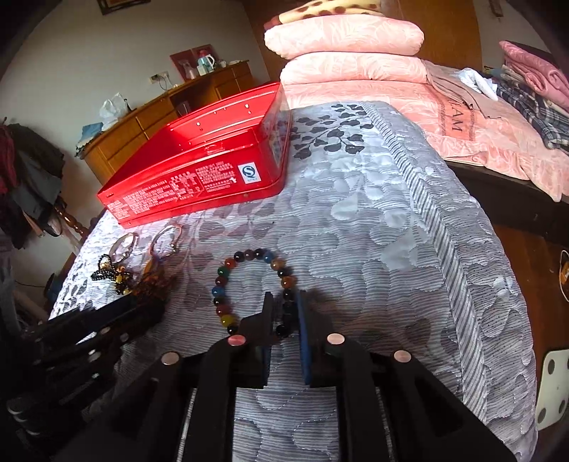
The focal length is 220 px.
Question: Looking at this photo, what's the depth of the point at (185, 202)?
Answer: roughly 8.3 inches

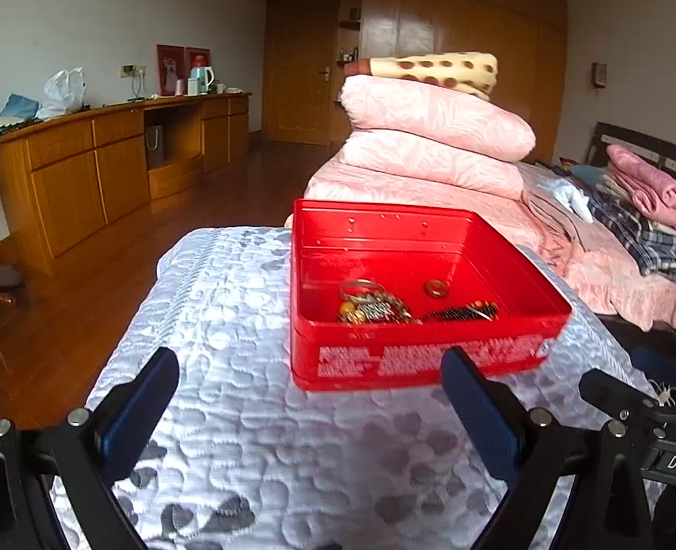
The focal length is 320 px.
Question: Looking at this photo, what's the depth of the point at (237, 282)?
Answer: roughly 13.2 inches

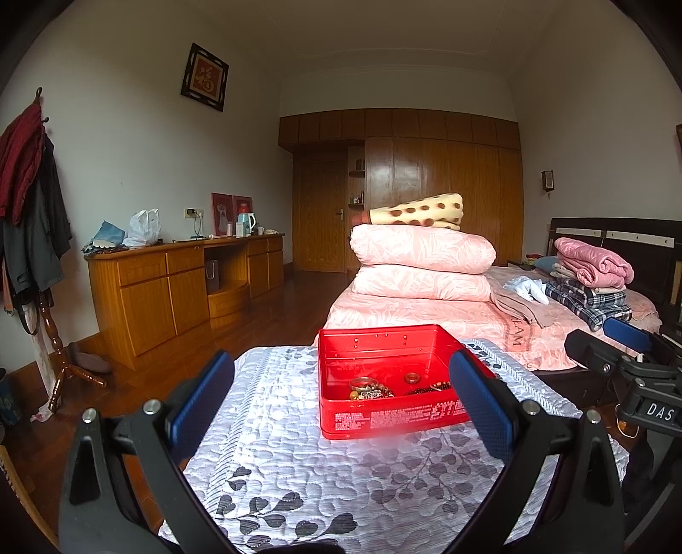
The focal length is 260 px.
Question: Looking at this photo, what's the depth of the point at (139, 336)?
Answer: roughly 46.2 inches

